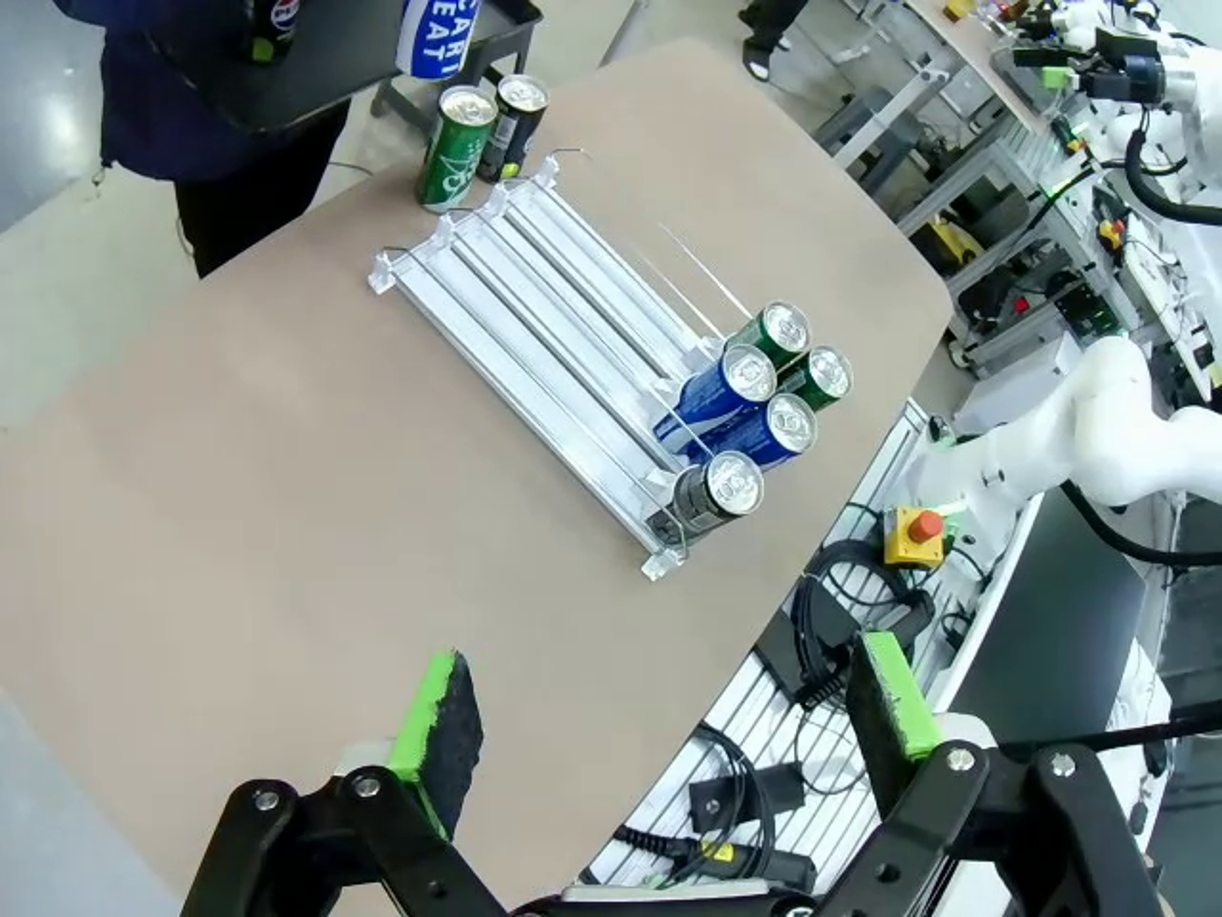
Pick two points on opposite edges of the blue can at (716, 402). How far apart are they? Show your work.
Actual size ≈ 4.6 cm
Endpoints: (695, 377), (729, 418)
Size in pixels = √((729 - 695)² + (418 - 377)²) = 53 px
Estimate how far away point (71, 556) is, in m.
0.43
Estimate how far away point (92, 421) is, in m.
0.46
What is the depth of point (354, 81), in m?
0.53
